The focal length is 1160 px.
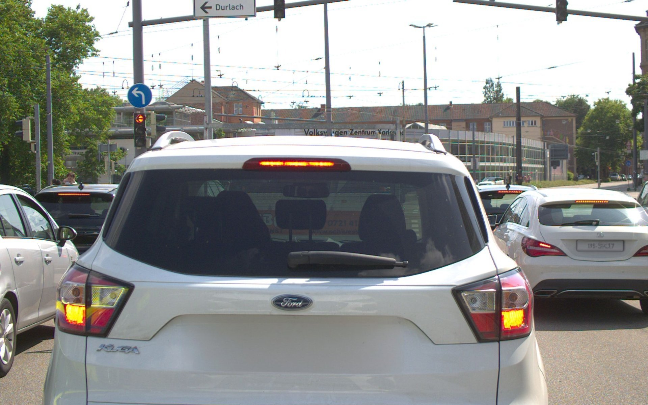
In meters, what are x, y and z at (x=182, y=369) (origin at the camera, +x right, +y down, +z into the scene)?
(-0.44, 0.53, 3.63)

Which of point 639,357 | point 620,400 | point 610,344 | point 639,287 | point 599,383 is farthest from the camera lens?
point 639,287

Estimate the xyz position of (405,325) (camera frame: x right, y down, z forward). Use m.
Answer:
(0.26, 0.39, 3.60)

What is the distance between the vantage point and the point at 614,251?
40.4 ft

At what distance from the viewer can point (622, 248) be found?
40.6 feet

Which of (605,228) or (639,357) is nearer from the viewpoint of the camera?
(639,357)

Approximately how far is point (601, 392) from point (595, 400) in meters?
0.30

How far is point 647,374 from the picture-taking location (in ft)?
30.6

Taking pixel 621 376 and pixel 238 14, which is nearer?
pixel 621 376

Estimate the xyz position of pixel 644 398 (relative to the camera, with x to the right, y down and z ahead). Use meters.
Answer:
(2.31, 1.43, 8.30)

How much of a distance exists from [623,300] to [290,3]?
16.5 metres

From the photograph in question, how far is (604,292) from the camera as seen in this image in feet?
40.2

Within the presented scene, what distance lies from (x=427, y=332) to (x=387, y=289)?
0.60 ft

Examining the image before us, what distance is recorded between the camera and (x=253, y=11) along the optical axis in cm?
2778

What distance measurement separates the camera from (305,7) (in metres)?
27.8

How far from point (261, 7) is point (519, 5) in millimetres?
6305

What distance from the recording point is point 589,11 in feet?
92.7

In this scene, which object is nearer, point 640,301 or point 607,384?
point 607,384

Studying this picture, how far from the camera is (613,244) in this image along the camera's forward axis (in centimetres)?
1242

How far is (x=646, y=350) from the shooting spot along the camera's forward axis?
1057 cm

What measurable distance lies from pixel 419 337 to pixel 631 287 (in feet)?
29.9

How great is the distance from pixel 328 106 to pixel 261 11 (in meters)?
44.7

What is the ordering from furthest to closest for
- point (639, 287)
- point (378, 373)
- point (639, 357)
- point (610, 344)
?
1. point (639, 287)
2. point (610, 344)
3. point (639, 357)
4. point (378, 373)
